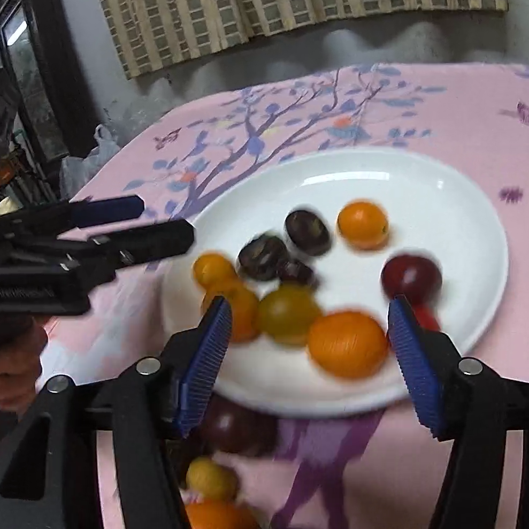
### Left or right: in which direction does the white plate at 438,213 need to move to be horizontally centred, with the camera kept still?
Left.

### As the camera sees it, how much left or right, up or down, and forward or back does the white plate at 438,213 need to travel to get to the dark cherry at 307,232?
Left by 10.8 cm; down by 1.5 cm; forward by 0.1 cm.

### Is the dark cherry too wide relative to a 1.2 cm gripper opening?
Yes.

